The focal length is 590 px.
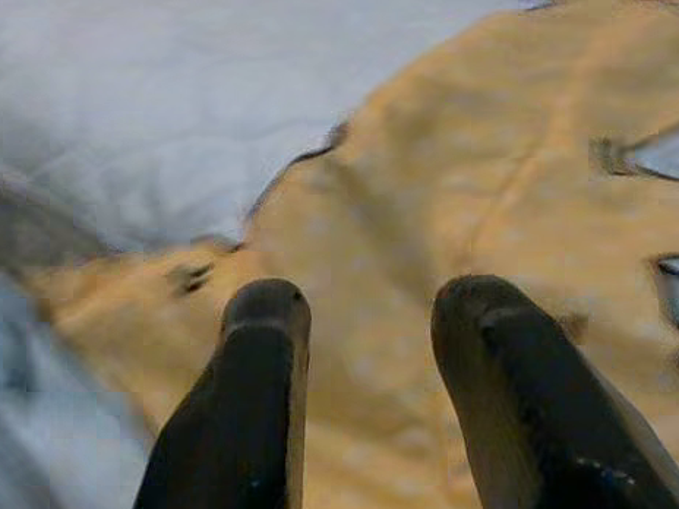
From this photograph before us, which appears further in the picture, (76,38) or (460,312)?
(76,38)

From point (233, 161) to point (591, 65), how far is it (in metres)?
0.250

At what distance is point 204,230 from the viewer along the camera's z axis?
1.363 ft

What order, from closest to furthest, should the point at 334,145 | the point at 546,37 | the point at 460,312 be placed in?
1. the point at 460,312
2. the point at 334,145
3. the point at 546,37

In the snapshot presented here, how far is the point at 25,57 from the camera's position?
0.540 meters

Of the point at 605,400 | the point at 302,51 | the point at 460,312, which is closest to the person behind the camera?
the point at 605,400

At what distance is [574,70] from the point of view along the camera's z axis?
382 millimetres

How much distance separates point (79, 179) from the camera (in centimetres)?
45.8

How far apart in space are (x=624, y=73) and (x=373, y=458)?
0.289 m

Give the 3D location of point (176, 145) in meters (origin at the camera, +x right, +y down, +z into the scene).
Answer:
(-0.123, -0.082, 0.442)

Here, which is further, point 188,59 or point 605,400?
point 188,59

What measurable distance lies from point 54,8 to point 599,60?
51.4cm

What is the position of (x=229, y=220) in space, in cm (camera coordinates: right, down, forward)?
(-7.7, -2.4, 41.0)

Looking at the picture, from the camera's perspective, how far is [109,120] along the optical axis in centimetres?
47.1

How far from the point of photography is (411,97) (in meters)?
0.336

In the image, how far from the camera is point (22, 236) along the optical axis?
522 mm

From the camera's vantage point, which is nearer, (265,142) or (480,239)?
(480,239)

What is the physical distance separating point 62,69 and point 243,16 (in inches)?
6.76

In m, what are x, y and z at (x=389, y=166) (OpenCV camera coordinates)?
(0.027, -0.047, 0.319)

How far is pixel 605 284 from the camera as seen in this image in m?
0.281

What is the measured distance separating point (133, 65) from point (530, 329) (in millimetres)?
510

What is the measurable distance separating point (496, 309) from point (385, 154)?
24.4 cm

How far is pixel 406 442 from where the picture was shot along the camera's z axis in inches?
11.59
